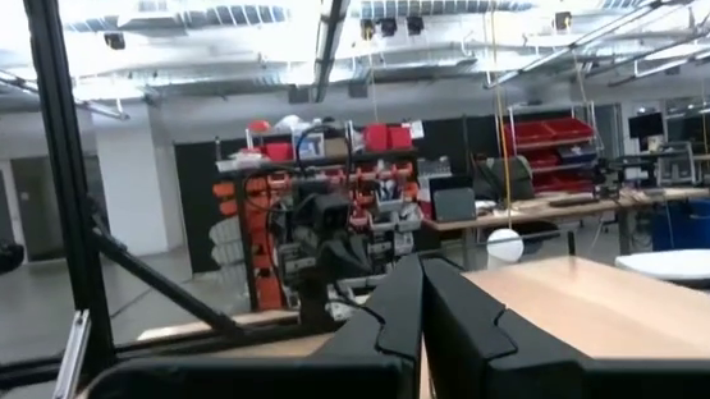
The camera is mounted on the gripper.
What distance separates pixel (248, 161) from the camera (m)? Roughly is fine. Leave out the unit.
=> 2.6
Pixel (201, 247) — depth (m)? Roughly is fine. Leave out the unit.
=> 3.8
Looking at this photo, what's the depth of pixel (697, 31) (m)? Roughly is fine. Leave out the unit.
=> 4.3
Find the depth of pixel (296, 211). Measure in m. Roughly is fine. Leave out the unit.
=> 0.7
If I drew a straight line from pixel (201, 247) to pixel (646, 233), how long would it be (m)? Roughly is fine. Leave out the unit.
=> 3.6
